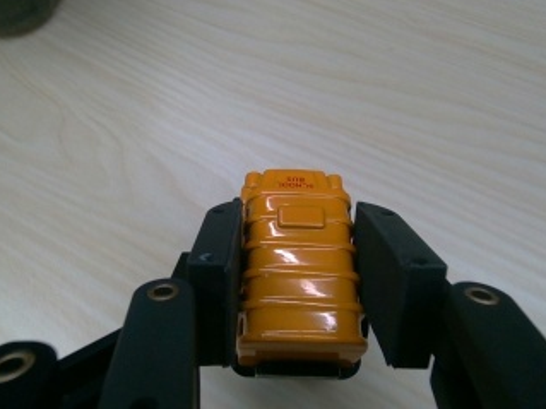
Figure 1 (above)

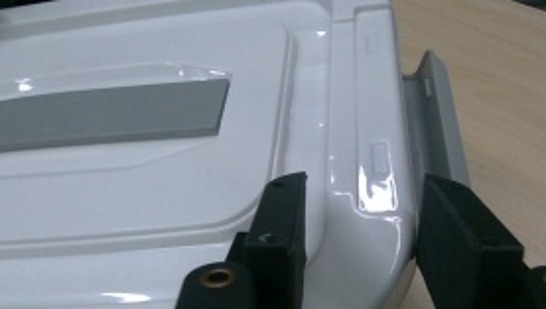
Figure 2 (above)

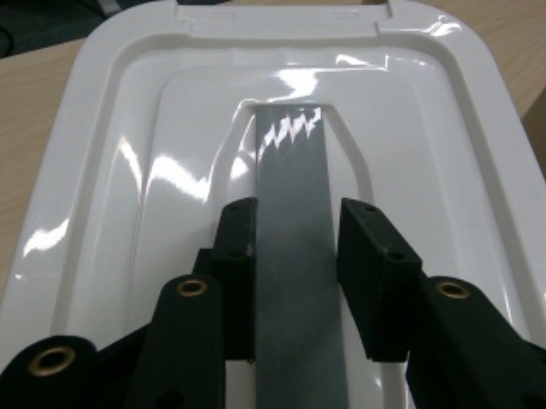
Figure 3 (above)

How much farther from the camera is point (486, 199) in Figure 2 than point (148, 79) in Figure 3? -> 8.1 centimetres
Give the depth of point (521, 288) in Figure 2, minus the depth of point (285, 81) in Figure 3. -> -9.6 centimetres
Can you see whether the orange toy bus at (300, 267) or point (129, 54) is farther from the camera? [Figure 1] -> Point (129, 54)
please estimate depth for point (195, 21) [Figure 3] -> Roughly 16.6 centimetres
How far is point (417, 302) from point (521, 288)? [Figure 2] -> Roughly 16.3 centimetres
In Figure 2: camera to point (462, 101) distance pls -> Roughly 29.1 centimetres
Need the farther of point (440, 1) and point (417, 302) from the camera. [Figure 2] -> Point (440, 1)
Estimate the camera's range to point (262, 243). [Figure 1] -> Roughly 9.1 centimetres
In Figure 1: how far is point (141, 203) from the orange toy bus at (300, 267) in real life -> Roughly 10.3 centimetres
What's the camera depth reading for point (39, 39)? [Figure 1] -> Roughly 21.4 centimetres
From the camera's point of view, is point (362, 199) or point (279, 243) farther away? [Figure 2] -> Point (362, 199)
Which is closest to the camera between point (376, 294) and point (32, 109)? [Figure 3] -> Point (376, 294)
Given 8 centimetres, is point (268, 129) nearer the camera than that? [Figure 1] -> No
